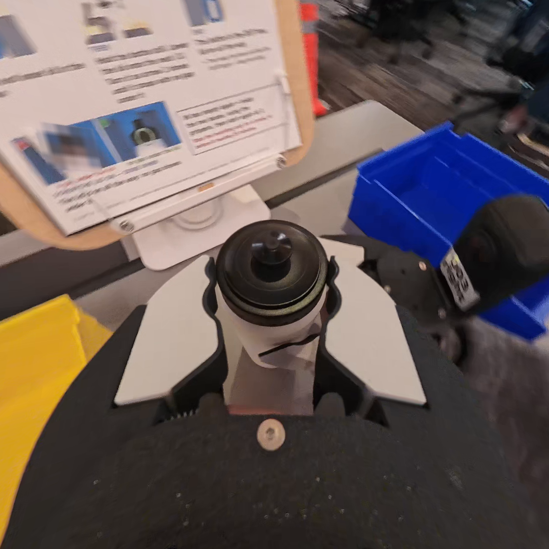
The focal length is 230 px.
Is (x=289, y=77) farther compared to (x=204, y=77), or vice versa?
(x=289, y=77)

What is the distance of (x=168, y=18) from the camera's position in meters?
0.20

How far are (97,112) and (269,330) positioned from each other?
0.24 meters

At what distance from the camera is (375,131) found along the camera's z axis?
0.54m

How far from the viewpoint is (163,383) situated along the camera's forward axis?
2.47 inches

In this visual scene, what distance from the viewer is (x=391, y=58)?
217.9 cm

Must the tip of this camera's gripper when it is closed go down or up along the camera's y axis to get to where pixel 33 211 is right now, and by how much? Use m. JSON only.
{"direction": "up", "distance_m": 0.047}

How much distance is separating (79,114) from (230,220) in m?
0.23

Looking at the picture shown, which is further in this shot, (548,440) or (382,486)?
(548,440)

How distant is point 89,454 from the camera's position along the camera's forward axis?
49 millimetres

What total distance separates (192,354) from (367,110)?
2.368 feet

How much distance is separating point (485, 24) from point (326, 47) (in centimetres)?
201.5

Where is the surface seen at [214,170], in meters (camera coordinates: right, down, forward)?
(-0.069, -0.119, 0.263)

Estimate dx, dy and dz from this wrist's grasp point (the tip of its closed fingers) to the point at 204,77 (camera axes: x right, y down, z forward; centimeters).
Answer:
(-6.9, -18.5, 8.5)

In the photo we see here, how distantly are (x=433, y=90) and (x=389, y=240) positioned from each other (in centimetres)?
246.1

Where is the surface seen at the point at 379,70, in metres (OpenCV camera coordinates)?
(0.950, -1.847, 2.082)

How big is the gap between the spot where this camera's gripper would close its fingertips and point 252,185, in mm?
350

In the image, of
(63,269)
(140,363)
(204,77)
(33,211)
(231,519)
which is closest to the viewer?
(231,519)

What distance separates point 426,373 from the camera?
65mm

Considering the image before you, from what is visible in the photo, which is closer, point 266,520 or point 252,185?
point 266,520

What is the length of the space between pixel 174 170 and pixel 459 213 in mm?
480

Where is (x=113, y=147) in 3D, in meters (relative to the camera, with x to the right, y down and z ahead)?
(-0.150, -0.119, 0.215)

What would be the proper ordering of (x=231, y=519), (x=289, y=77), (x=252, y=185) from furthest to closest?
(x=252, y=185) → (x=289, y=77) → (x=231, y=519)

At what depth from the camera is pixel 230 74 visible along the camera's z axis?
23.8 cm

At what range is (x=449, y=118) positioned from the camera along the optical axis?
1.75 metres

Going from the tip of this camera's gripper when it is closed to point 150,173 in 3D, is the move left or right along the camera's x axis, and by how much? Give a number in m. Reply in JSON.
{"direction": "left", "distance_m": 0.126}

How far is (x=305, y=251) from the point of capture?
0.13 metres
